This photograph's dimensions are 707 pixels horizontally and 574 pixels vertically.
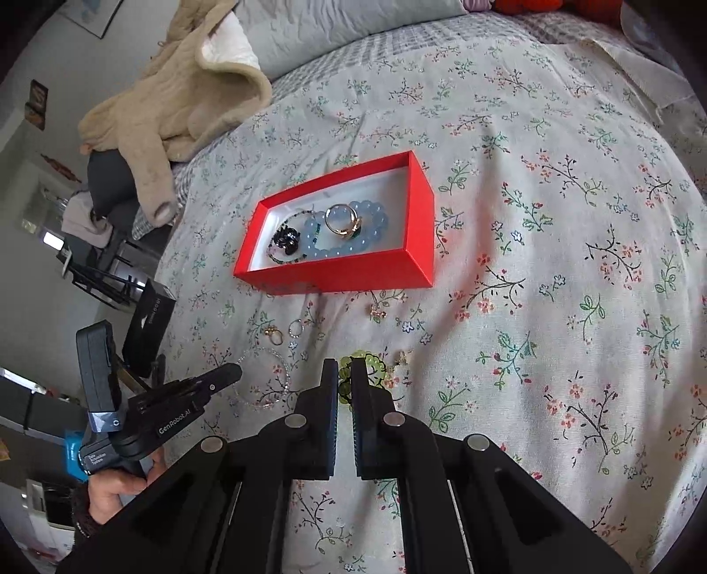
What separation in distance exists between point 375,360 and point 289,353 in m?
0.096

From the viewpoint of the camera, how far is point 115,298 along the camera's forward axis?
1914 millimetres

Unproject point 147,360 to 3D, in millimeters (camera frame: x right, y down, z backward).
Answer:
(-396, 124, -426)

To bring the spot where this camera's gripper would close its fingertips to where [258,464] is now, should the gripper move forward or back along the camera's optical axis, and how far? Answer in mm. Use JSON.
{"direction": "back", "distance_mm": 72}

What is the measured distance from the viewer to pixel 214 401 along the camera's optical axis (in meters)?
0.285

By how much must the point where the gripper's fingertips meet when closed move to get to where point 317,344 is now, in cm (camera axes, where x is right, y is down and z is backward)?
(-2.6, 0.4, -10.6)

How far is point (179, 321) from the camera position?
0.396 metres

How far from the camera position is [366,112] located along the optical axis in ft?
1.169

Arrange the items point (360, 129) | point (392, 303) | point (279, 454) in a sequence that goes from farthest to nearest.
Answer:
point (360, 129) → point (392, 303) → point (279, 454)

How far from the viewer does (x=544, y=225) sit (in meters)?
0.165

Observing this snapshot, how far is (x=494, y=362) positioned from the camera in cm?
15.9

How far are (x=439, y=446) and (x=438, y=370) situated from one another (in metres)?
0.112

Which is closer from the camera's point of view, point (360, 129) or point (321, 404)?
point (321, 404)

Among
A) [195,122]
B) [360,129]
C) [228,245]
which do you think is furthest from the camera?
[195,122]

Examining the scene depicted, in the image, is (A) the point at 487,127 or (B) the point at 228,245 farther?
(B) the point at 228,245

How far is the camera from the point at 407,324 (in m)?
0.204

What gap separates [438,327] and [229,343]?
9.75 inches

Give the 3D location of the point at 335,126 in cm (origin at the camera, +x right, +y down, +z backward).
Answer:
(-1.8, -28.6, -38.9)

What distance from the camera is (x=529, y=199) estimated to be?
0.177m

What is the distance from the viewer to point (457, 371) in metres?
0.168

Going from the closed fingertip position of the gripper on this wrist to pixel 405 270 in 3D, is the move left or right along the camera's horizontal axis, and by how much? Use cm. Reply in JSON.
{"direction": "right", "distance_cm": 4.0}

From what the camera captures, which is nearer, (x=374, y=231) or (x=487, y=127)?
(x=374, y=231)

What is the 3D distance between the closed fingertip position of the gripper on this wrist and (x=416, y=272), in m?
0.088

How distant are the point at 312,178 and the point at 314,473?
34.1cm

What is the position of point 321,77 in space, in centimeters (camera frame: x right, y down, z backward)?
(-4.8, -43.5, -40.0)

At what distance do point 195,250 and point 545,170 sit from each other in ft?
1.755

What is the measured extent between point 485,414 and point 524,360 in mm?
45
